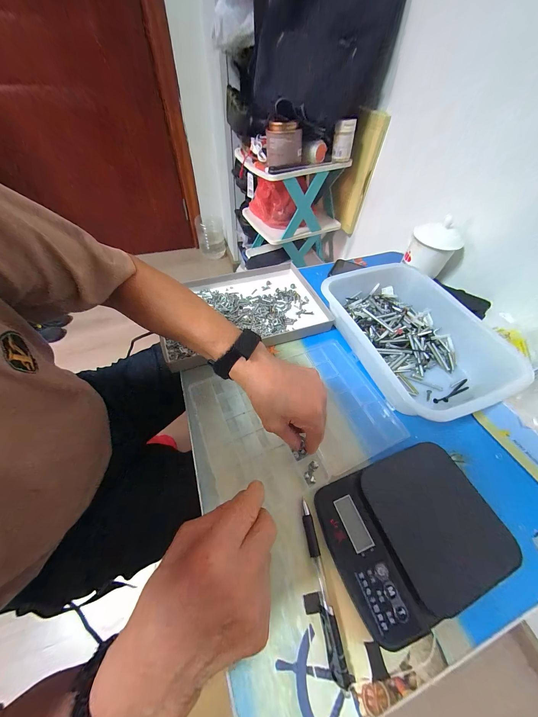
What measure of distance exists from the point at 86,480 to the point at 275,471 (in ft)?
0.798

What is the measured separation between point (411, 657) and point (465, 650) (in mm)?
49

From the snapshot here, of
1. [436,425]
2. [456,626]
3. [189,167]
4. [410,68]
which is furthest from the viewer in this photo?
[189,167]

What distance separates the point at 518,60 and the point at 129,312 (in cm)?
86.2

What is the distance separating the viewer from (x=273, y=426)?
0.855 feet

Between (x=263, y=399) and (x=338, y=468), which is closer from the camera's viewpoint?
(x=263, y=399)

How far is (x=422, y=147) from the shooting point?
59.7 centimetres

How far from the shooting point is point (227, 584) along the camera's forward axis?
0.143 meters

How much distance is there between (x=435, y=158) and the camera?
613mm

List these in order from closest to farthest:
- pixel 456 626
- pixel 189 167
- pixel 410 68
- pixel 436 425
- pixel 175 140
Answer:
pixel 456 626, pixel 436 425, pixel 410 68, pixel 175 140, pixel 189 167

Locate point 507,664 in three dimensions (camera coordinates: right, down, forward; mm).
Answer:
(555, 711, 543)

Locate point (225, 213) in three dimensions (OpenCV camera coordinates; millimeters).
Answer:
(-236, -794, 1274)

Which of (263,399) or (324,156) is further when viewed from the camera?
(324,156)

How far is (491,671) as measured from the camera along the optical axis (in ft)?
1.772

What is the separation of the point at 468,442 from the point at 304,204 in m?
0.654

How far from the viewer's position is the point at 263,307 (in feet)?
1.486

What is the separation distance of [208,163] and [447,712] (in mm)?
2012

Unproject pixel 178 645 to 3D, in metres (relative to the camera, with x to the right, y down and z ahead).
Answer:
(-0.054, 0.171, 0.139)

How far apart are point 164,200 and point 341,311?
1327 mm

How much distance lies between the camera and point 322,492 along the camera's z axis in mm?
274

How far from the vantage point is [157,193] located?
1203 mm

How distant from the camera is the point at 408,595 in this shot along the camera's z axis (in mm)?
217
